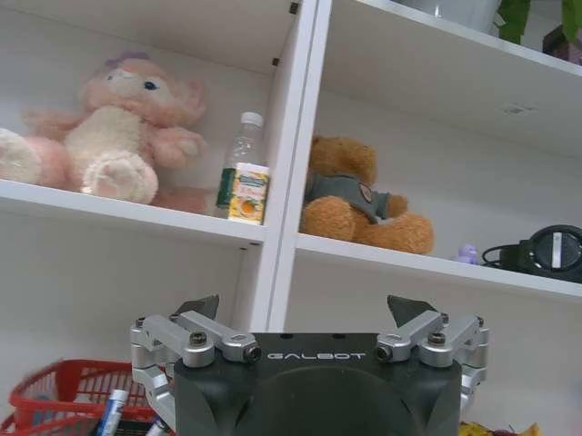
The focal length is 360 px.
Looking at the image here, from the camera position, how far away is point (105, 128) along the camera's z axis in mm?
490

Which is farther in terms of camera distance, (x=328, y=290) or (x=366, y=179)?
(x=328, y=290)

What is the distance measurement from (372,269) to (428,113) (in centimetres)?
37.1

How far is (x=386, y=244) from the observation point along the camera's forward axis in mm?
512

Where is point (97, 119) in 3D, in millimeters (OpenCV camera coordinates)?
(-268, -144, 500)

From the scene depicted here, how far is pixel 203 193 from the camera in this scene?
585 mm

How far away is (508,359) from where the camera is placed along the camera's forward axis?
73.6 cm

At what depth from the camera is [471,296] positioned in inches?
28.88

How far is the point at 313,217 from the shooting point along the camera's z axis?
0.45m

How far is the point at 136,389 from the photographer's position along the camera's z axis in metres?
0.56

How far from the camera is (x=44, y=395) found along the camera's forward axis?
1.560ft

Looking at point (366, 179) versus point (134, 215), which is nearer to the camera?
point (134, 215)

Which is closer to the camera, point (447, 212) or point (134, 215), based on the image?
point (134, 215)

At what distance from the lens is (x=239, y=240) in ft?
1.45

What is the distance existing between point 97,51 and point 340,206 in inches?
20.32

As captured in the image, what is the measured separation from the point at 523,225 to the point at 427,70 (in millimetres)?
437

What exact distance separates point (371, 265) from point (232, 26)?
0.44 metres

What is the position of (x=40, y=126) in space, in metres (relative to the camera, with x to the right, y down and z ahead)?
(-0.341, -0.131, 0.488)

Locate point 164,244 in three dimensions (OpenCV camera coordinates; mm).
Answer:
(-211, 41, 611)

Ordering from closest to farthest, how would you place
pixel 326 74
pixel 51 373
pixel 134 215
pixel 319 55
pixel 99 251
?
pixel 134 215, pixel 319 55, pixel 51 373, pixel 99 251, pixel 326 74

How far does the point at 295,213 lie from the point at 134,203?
0.18 metres

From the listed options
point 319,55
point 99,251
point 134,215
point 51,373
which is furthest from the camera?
point 99,251

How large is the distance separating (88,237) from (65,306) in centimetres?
11.5
